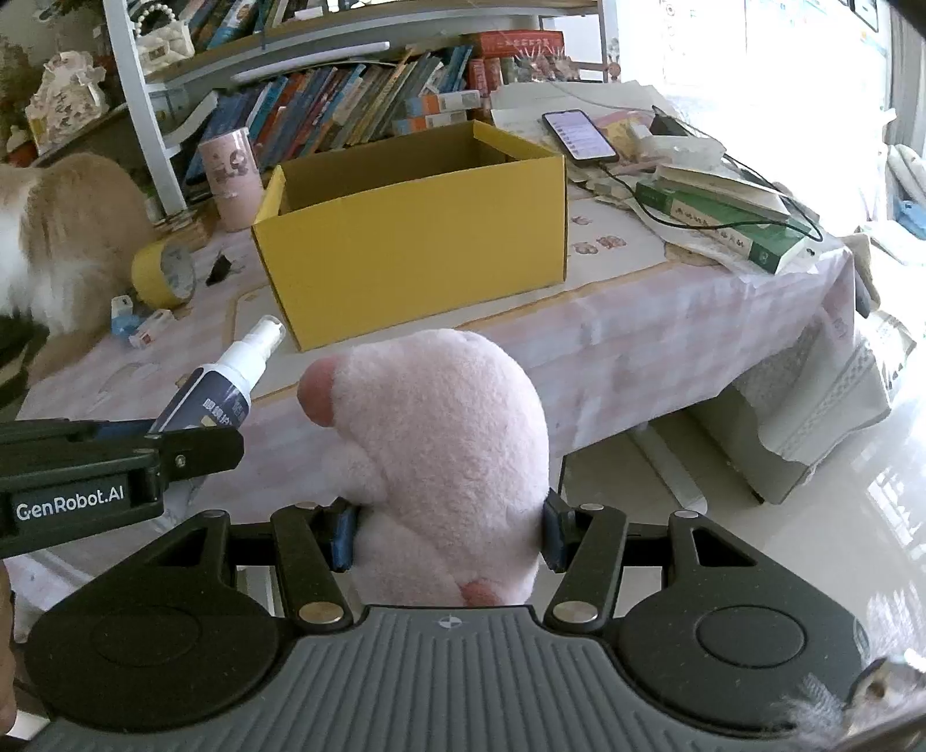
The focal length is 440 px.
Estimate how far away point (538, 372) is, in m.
0.357
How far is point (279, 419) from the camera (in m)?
0.306
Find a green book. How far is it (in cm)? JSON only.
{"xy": [752, 231], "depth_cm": 38.0}
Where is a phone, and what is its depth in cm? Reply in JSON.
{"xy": [579, 135], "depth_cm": 58.6}
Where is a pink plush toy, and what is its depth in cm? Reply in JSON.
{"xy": [439, 450], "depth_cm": 10.8}
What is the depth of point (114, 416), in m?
0.331
